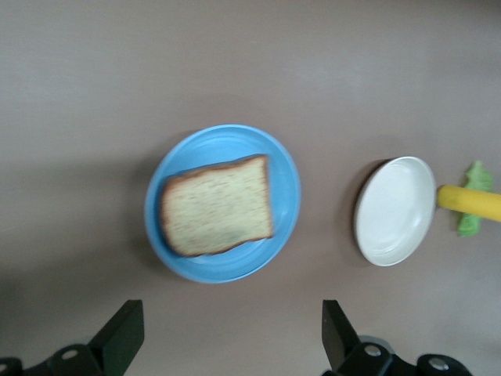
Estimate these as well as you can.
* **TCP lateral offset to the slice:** Left: 1.4 inches.
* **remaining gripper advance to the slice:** 8.2 inches.
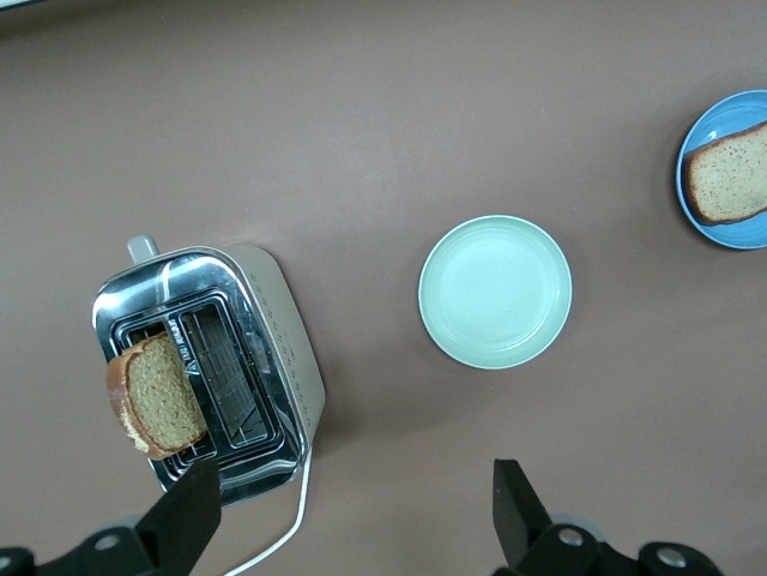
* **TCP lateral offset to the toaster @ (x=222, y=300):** Left: 5.6 inches.
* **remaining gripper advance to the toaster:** 10.5 inches.
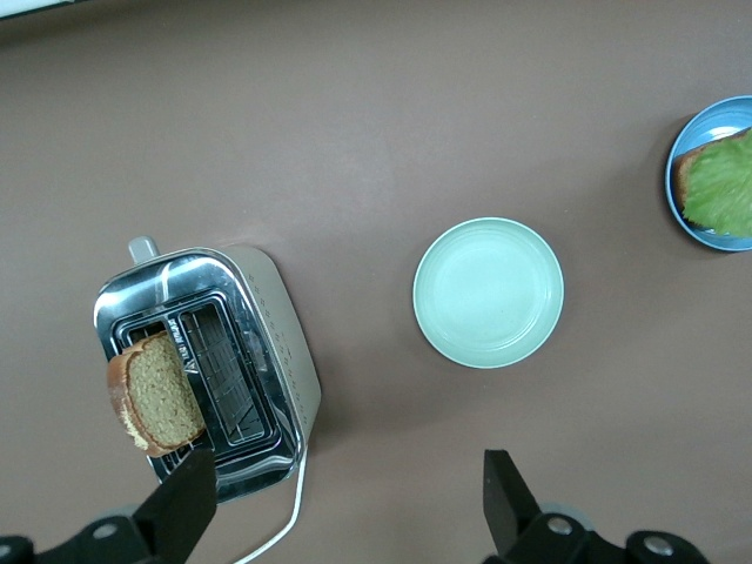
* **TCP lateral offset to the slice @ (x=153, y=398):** Left: 7.7 inches.
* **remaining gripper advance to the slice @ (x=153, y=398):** 9.5 inches.
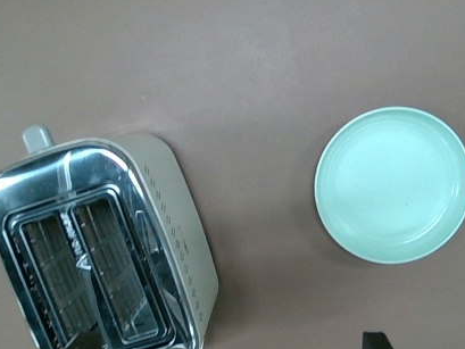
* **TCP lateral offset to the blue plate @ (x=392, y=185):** Right: 7.0 inches.
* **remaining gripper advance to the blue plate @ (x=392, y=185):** 16.0 inches.
